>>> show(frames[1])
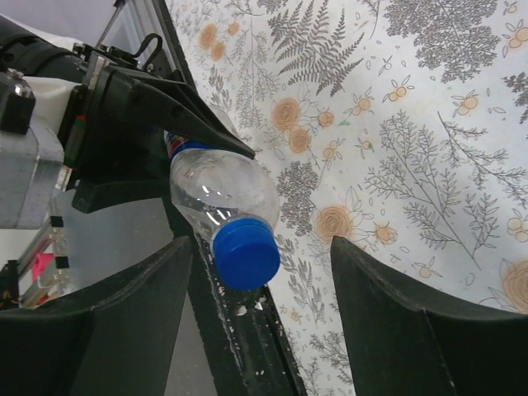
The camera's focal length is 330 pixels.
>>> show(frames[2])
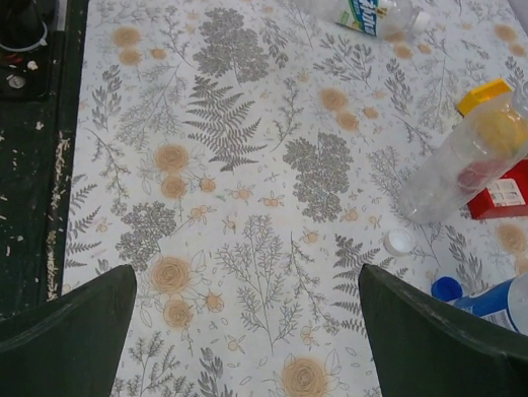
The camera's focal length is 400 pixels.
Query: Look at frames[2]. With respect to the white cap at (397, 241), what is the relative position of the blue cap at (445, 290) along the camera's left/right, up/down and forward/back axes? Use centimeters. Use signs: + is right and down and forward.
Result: [+4.7, +5.2, -1.6]
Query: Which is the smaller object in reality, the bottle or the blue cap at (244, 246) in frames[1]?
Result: blue cap
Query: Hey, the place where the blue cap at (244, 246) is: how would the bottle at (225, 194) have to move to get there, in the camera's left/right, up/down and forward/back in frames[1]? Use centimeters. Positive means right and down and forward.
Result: [+1.2, +2.4, -2.7]
